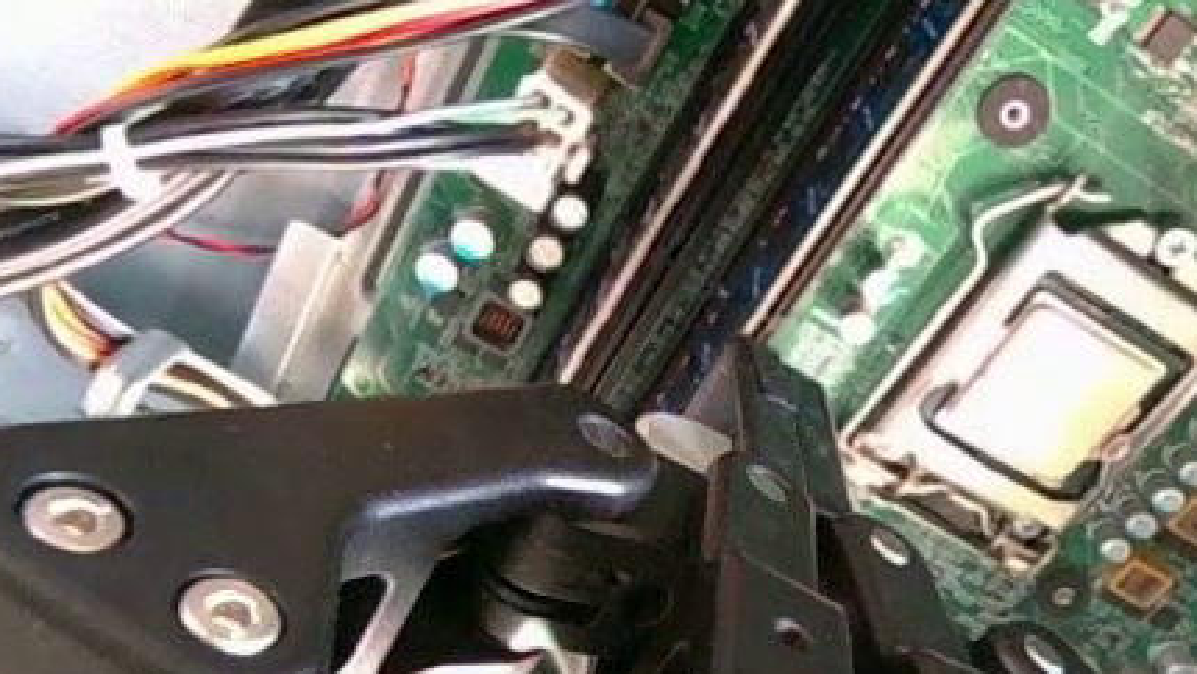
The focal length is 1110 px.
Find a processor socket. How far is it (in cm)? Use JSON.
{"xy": [1064, 357], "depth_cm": 20.4}
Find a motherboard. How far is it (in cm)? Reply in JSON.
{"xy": [1153, 226], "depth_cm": 19.3}
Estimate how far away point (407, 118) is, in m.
0.150
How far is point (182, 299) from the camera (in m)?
0.229
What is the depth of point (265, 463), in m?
0.088
